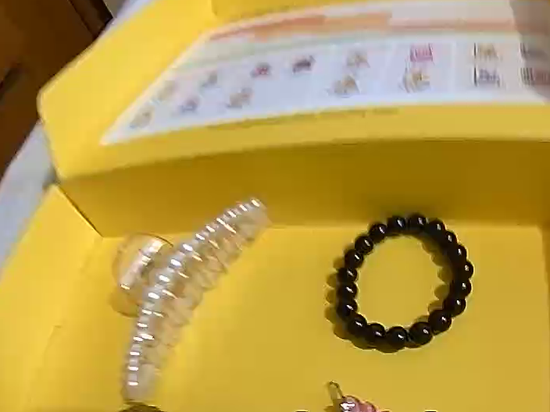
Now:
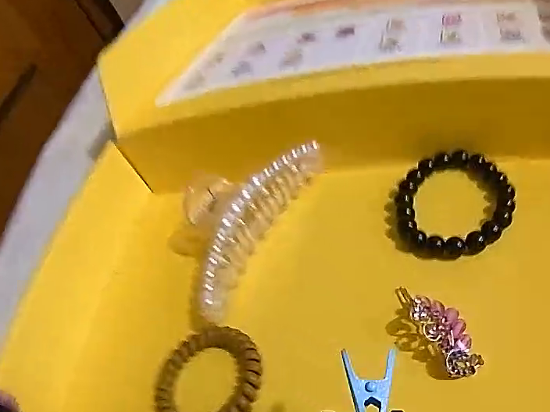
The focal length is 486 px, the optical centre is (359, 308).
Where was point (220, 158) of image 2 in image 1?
[160, 210]
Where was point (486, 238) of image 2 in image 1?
[433, 329]
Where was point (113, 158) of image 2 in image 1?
[56, 199]
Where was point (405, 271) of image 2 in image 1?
[340, 362]
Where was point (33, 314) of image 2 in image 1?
out of view
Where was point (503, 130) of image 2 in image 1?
[467, 194]
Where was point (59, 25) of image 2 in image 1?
[49, 21]
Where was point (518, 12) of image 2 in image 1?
[499, 46]
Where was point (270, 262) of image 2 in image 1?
[203, 335]
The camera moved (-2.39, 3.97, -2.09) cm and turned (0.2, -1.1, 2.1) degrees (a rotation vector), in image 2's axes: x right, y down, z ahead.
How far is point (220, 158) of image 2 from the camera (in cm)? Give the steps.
Same point in image 1: (160, 210)
Lens distortion: too large to triangulate
Estimated depth ≈ 27.8 cm
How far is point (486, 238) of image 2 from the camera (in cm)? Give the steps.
Same point in image 1: (433, 329)
Lens distortion: small
With the camera's turn undone = (433, 329) rotated by (-0.2, 1.1, -2.1) degrees = (443, 328)
Parallax in y = 328 - 238 = 90 px
Pixels from centre = 328 - 308 = 20 px
Depth = (focal length · move down - pixels from centre · move ahead) / parallax = (486 · 3.97 - 20 · (-2.09)) / 90 = (1929.42 - (-41.8)) / 90 = 1971.22 / 90 = 21.9 cm
